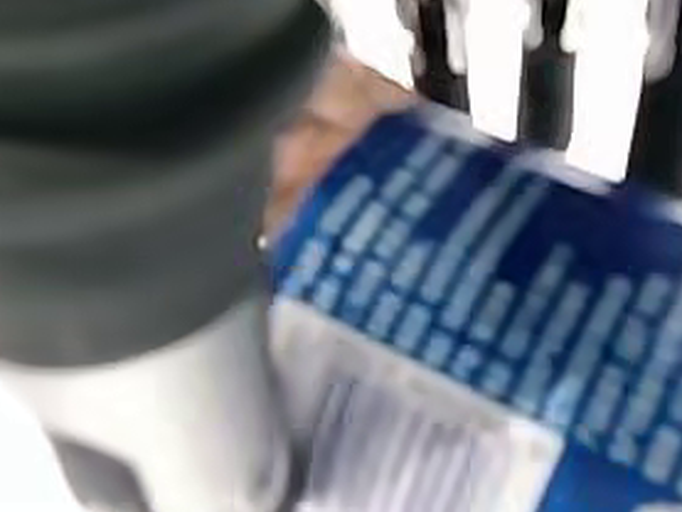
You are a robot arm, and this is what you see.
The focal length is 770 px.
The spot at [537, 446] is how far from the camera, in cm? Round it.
Close to 8 cm.
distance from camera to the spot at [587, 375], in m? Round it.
0.08 m.
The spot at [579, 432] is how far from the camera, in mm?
The depth is 80 mm.
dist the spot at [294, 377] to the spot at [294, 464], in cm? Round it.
I'd say 1 cm.
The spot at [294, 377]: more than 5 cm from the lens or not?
yes
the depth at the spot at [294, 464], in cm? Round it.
The depth is 10 cm.
